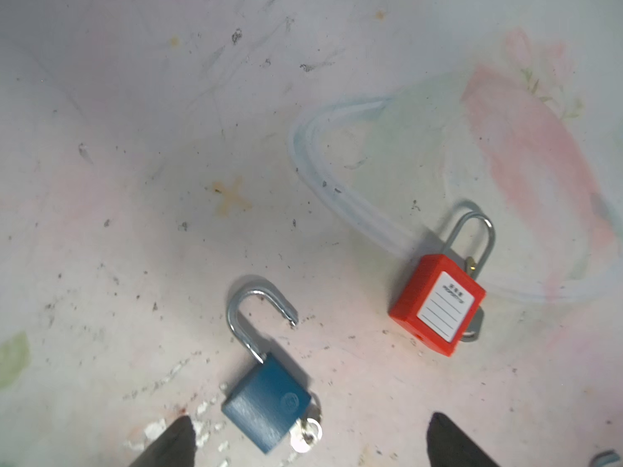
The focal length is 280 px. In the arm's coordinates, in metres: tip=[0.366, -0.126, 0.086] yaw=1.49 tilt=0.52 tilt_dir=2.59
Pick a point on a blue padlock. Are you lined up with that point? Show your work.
Blue padlock: pixel (267, 401)
Where the gripper would land: (276, 362)
Error right in the image: about -0.005 m
Error up in the image: about -0.018 m
Image right, in the arm's axes = (cos(yaw), sin(yaw)) = (cos(1.49), sin(1.49)) = (0.081, 0.997)
Image up, in the arm's axes = (-sin(yaw), cos(yaw)) = (-0.997, 0.081)
Move = error right * image right + error up * image up = -0.005 * (0.081, 0.997) + (-0.018) * (-0.997, 0.081) = (0.018, -0.006) m
New position = tip + move = (0.366, -0.126) + (0.018, -0.006) = (0.384, -0.132) m
Length of the move = sqrt(0.018^2 + (-0.006)^2) = 0.019 m
Lined up (within 0.02 m)? 0.019 < 0.02, so yes
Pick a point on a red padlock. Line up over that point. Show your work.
Red padlock: pixel (434, 309)
Where the gripper would land: (276, 362)
Error right in the image: about 0.091 m
Error up in the image: about 0.026 m
Image right, in the arm's axes = (cos(yaw), sin(yaw)) = (cos(1.49), sin(1.49)) = (0.081, 0.997)
Image up, in the arm's axes = (-sin(yaw), cos(yaw)) = (-0.997, 0.081)
Move = error right * image right + error up * image up = 0.091 * (0.081, 0.997) + 0.026 * (-0.997, 0.081) = (-0.019, 0.093) m
New position = tip + move = (0.366, -0.126) + (-0.019, 0.093) = (0.347, -0.033) m
Length of the move = sqrt((-0.019)^2 + 0.093^2) = 0.095 m
Lined up before moving (within 0.02 m)? 0.095 >= 0.02, so no
